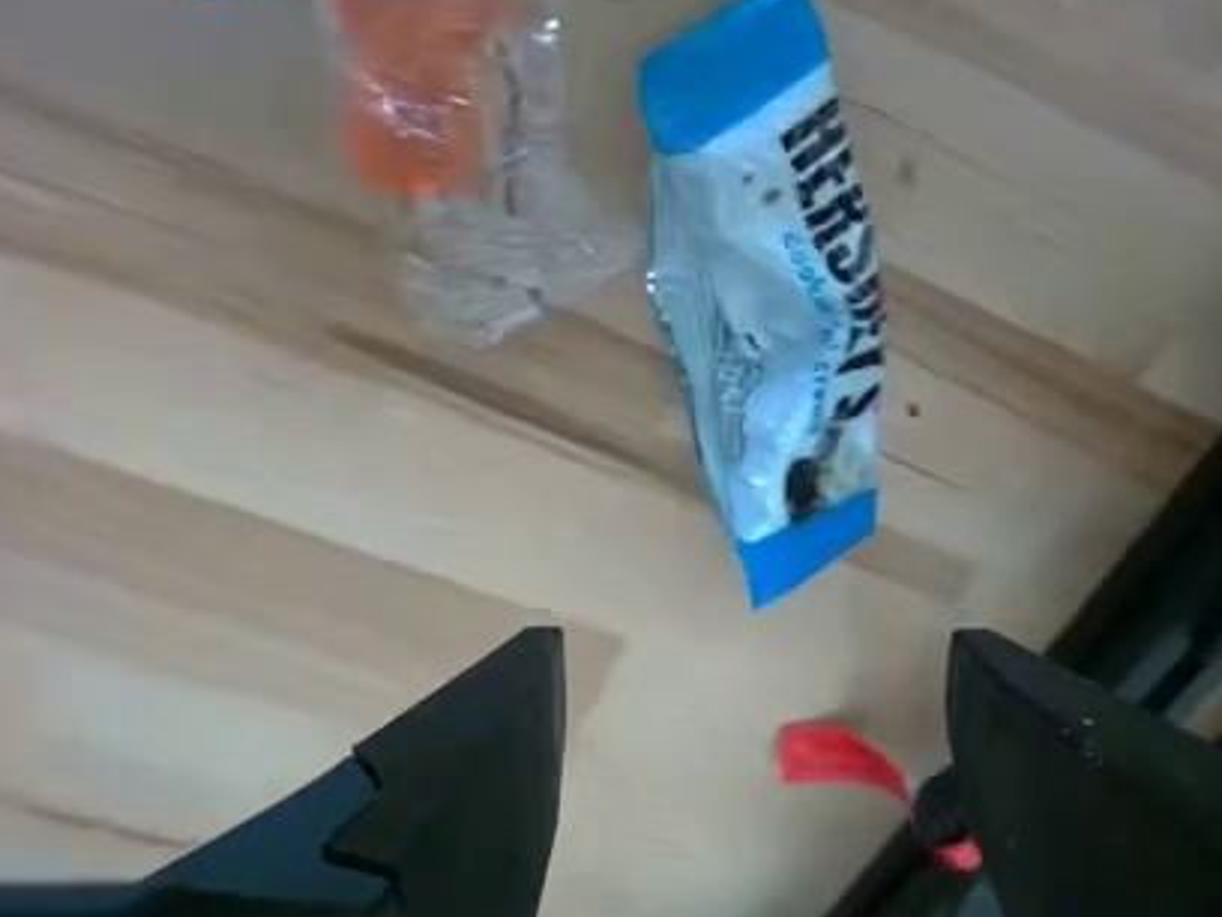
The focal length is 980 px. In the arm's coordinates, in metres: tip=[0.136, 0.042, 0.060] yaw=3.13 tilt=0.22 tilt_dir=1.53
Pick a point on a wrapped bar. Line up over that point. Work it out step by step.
Wrapped bar: at (768, 286)
Spot straight below the gripper: (759, 451)
Error right in the picture ≈ 0.001 m
Error up in the picture ≈ 0.026 m
Picture right, in the arm's axes = (cos(yaw), sin(yaw)) = (cos(3.13), sin(3.13)) = (-1.000, 0.012)
Picture up, in the arm's axes = (-sin(yaw), cos(yaw)) = (-0.012, -1.000)
Move = error right × picture right + error up × picture up = 0.001 × (-1.000, 0.012) + 0.026 × (-0.012, -1.000) = (-0.001, -0.026) m
New position = tip + move = (0.136, 0.042) + (-0.001, -0.026) = (0.135, 0.016) m
Length of the move = √((-0.001)² + (-0.026)²) = 0.026 m
Lined up already (within 0.02 m)? 0.026 ≥ 0.02, so no
